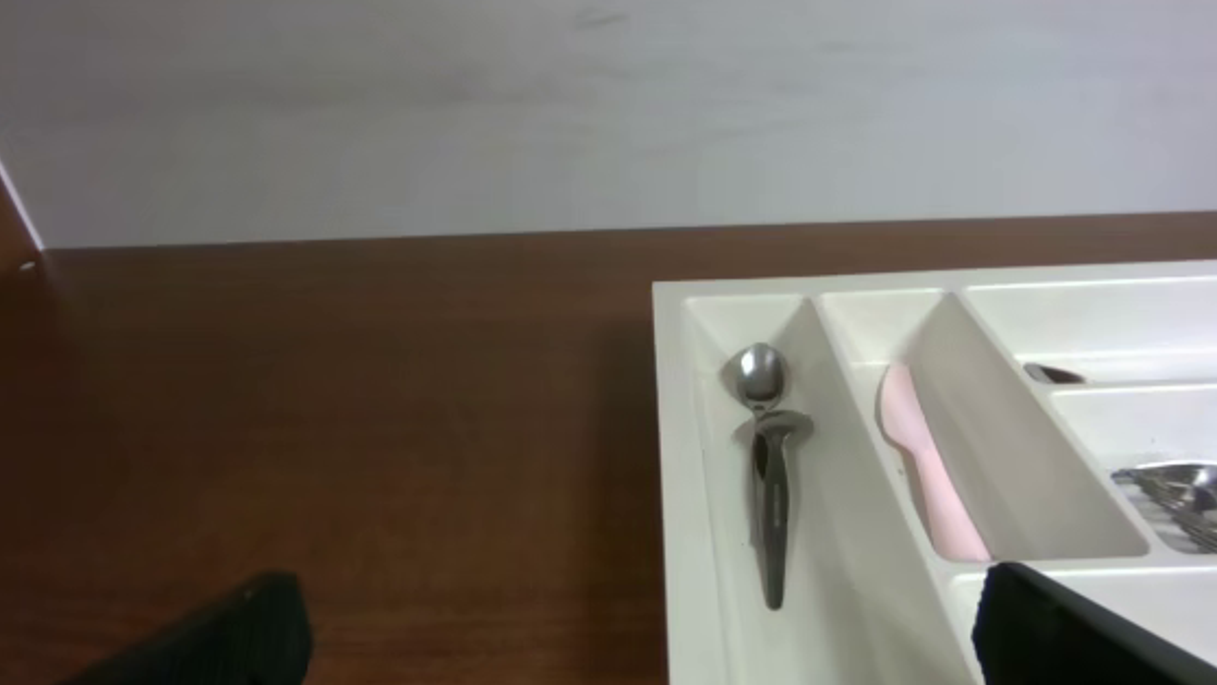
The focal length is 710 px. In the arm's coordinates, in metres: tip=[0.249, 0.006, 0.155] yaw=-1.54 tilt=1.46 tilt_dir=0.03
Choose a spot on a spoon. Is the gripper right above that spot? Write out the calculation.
Spoon: pixel (1209, 487)
Where the gripper would land: below the image
Gap right in the image ≈ 0.249 m
Gap up in the image ≈ 0.171 m
Image right, in the arm's axes = (cos(yaw), sin(yaw)) = (cos(-1.54), sin(-1.54)) = (0.031, -1.000)
Image up, in the arm's axes = (-sin(yaw), cos(yaw)) = (1.000, 0.031)
Move = gap right × image right + gap up × image up = 0.249 × (0.031, -1.000) + 0.171 × (1.000, 0.031) = (0.179, -0.244) m
Goal = tip + move = (0.249, 0.006) + (0.179, -0.244) = (0.428, -0.238) m
Length of the move = √(0.179² + (-0.244)²) = 0.303 m
Lined up (within 0.02 m)? 0.303 ≥ 0.02, so no
